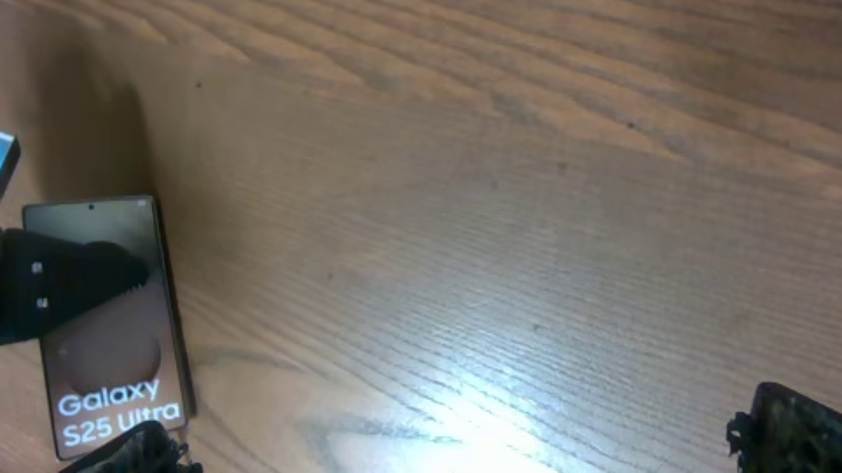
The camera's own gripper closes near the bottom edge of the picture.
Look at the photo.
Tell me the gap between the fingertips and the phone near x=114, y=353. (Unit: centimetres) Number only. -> 34.9
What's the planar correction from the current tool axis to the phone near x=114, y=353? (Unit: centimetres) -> 21.5 to the left and 14.7 down
